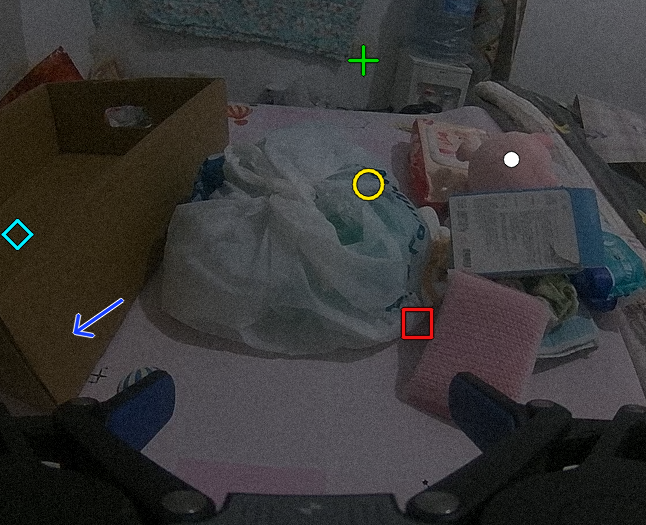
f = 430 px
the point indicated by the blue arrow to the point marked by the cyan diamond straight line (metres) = 0.25
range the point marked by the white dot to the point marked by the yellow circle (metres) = 0.15
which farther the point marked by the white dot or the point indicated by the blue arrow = point marked by the white dot
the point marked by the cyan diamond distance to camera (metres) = 0.41
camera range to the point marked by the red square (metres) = 0.33
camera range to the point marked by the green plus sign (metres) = 1.81
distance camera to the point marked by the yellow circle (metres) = 0.34
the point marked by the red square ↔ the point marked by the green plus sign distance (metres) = 1.77
